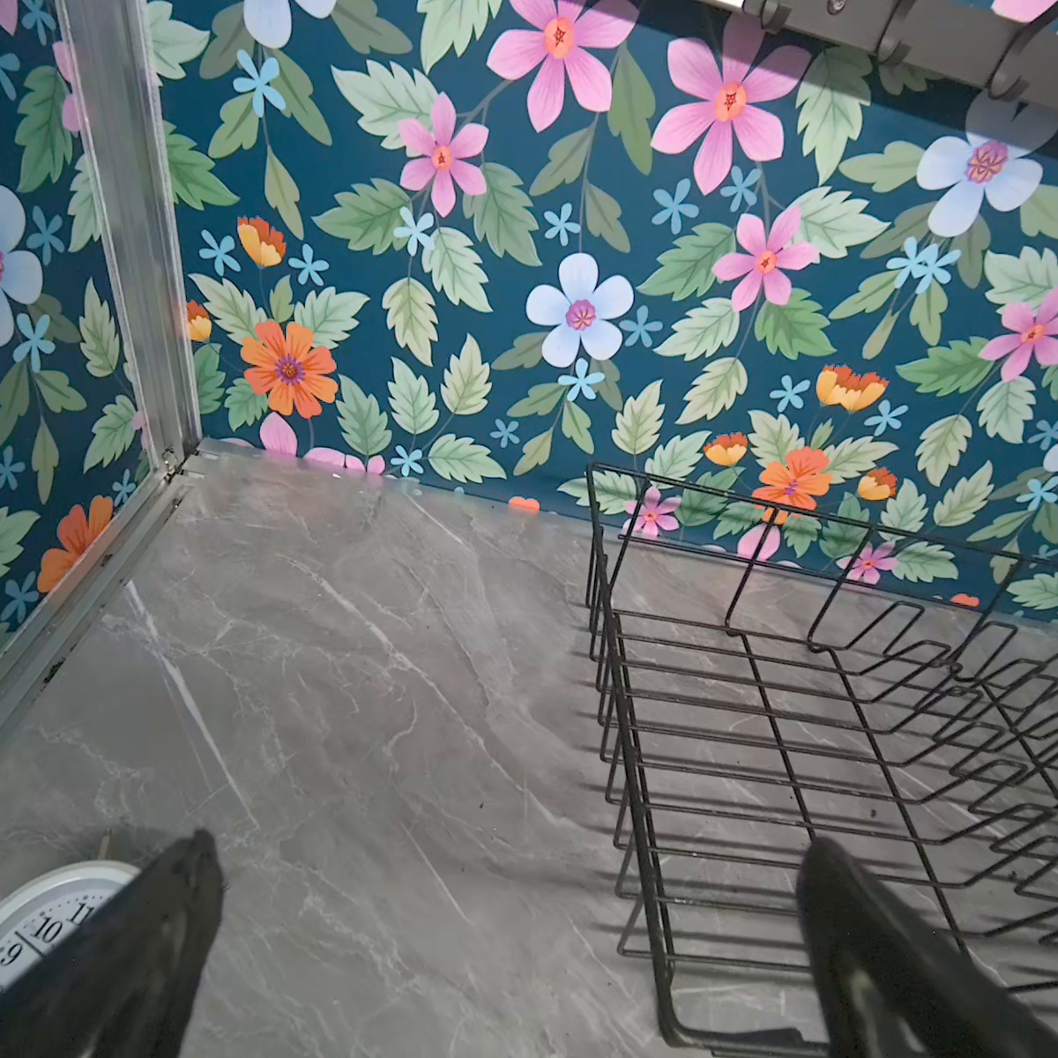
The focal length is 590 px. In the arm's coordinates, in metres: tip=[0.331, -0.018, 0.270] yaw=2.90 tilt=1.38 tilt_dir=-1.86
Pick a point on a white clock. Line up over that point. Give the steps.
White clock: at (16, 935)
Going straight down, the gripper lands: below the image
Offset right in the image ~ -0.157 m
Offset up in the image ~ 0.057 m
Image right, in the arm's axes = (cos(yaw), sin(yaw)) = (cos(2.90), sin(2.90)) = (-0.971, 0.239)
Image up, in the arm's axes = (-sin(yaw), cos(yaw)) = (-0.239, -0.971)
Move = offset right * image right + offset up * image up = -0.157 * (-0.971, 0.239) + 0.057 * (-0.239, -0.971) = (0.139, -0.093) m
Goal = tip + move = (0.331, -0.018) + (0.139, -0.093) = (0.470, -0.111) m
Distance to move = sqrt(0.139**2 + (-0.093)**2) = 0.167 m
Already lined up (within 0.02 m)? 0.167 >= 0.02, so no
